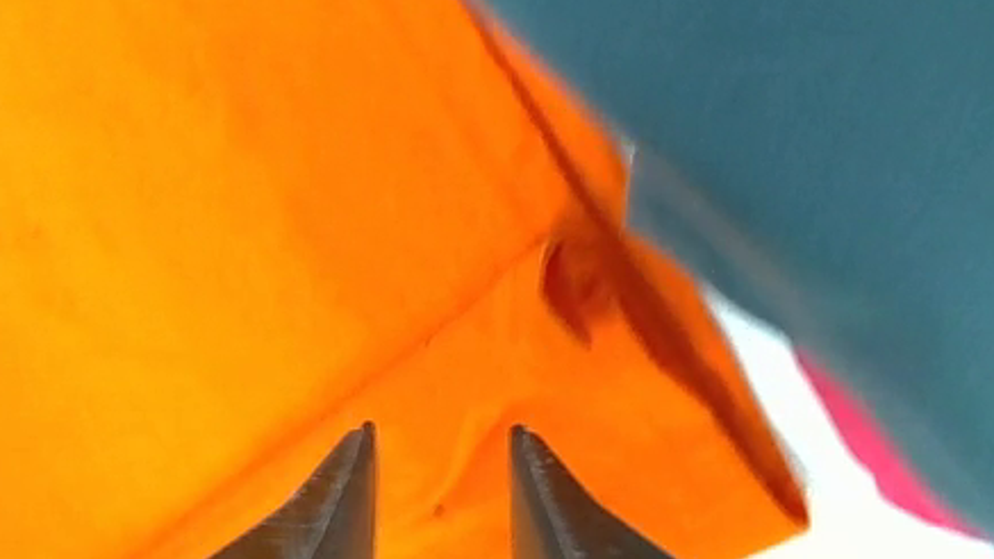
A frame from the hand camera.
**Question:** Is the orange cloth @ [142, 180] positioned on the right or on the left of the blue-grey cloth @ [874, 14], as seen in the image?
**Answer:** left

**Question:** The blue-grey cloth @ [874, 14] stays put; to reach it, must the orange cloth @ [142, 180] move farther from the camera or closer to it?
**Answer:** closer

